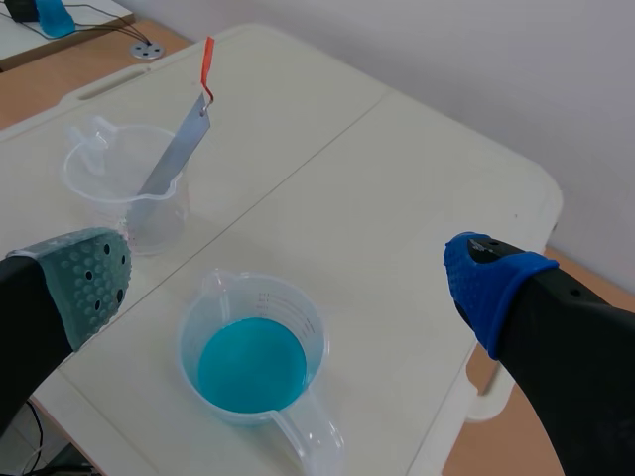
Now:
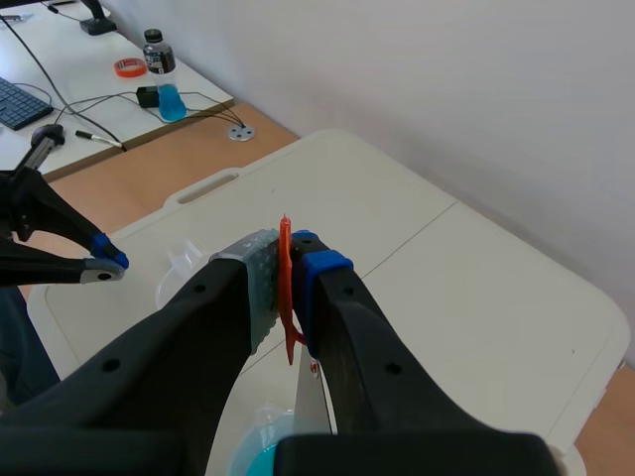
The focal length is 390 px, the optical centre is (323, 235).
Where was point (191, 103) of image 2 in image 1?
[81, 17]
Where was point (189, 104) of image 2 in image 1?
[78, 18]
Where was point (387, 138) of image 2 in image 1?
[313, 42]
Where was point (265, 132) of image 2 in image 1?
[176, 50]
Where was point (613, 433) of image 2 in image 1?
hidden
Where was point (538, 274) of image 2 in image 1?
[477, 152]
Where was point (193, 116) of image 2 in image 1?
[86, 30]
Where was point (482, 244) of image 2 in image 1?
[422, 128]
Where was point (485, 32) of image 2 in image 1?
out of view
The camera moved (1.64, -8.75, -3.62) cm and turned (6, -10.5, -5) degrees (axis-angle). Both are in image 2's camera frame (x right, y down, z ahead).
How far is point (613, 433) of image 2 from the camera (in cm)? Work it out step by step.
Same point in image 1: hidden, so can't triangulate
Depth by eye ≈ 58.6 cm
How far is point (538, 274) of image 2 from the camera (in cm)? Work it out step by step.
Same point in image 1: (477, 152)
Lens distortion: small
With the camera's turn undone = (477, 152) rotated by (-6, 10.5, 5) degrees = (569, 206)
Parallax in y = 206 − 274 = -68 px
Pixels from centre = 206 − 235 = -29 px
Depth = (focal length × move down − pixels from centre × move ahead) / parallax = (390 × (-8.75) − (-29) × (-3.62)) / (-68) = (-3412.5 − 104.98) / (-68) = -3517.48 / (-68) = 51.7 cm
